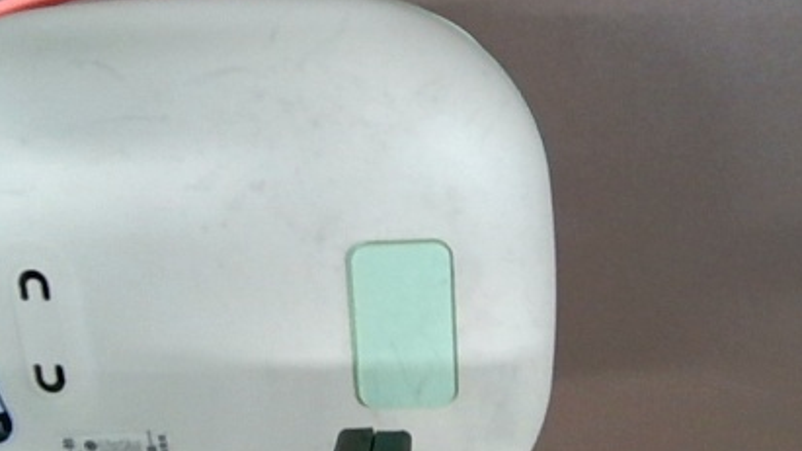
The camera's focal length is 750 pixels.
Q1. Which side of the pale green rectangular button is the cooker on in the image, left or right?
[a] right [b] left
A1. b

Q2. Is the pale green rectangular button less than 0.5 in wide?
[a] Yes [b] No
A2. b

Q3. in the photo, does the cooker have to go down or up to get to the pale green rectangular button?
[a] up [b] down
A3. b

